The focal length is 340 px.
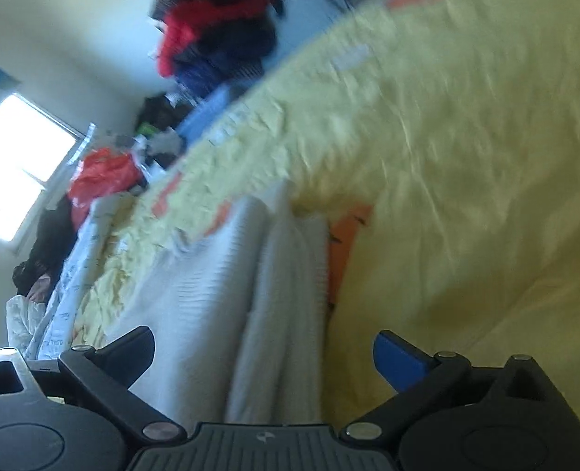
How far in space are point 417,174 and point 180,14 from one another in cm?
167.2

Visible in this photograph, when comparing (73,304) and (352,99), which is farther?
(73,304)

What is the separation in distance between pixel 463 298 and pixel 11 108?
311.8 cm

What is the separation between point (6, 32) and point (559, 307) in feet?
12.295

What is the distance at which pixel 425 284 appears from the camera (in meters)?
0.168

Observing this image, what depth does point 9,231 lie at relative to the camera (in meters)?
1.830

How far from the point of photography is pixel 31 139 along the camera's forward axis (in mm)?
2069

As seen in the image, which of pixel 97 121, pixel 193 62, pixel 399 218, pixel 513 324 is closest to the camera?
pixel 513 324

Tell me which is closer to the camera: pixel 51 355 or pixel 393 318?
pixel 393 318

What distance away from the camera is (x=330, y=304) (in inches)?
8.33

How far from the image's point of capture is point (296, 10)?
4.808 feet

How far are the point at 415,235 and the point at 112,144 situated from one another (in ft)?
7.774

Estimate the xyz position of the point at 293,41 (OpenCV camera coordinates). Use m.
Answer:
(0.030, -0.978, 1.546)

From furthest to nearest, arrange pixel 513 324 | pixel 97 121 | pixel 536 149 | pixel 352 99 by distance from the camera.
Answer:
pixel 97 121 > pixel 352 99 > pixel 536 149 > pixel 513 324

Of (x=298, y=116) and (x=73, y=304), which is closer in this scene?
(x=298, y=116)

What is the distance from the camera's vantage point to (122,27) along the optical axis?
2101mm

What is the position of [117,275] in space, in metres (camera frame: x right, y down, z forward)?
(-0.335, 0.077, 0.610)

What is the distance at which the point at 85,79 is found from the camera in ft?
8.117

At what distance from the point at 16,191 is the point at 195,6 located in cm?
180.7

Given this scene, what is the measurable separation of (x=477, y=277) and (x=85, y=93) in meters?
3.225

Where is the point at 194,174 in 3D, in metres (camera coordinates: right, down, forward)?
(-0.166, -0.107, 0.584)

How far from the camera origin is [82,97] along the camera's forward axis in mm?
2426

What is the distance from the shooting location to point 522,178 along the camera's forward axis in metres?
0.151
